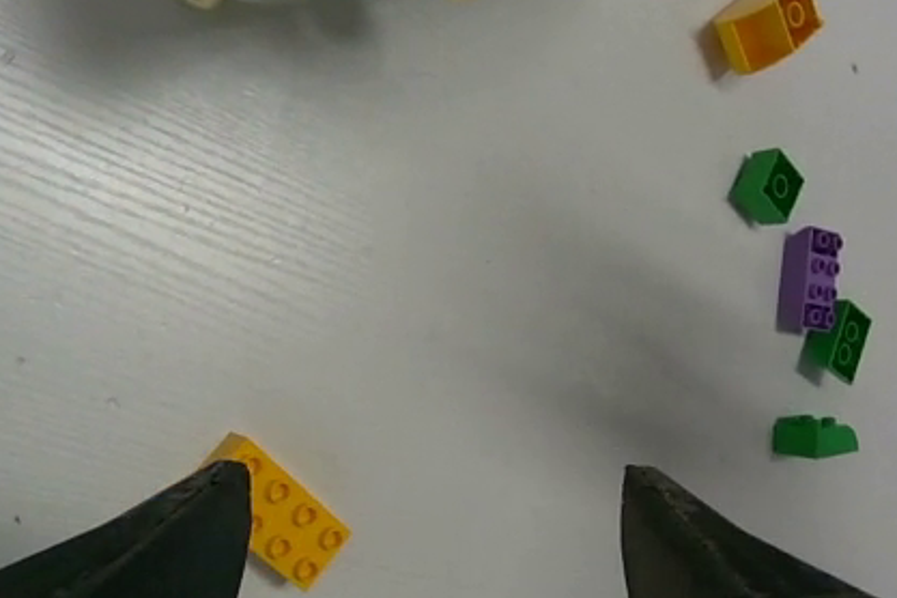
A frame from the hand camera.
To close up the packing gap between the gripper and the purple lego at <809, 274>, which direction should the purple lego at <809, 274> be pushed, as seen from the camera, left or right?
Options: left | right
left
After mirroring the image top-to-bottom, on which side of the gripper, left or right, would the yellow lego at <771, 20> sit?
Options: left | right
right
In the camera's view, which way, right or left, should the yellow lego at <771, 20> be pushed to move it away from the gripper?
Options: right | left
right
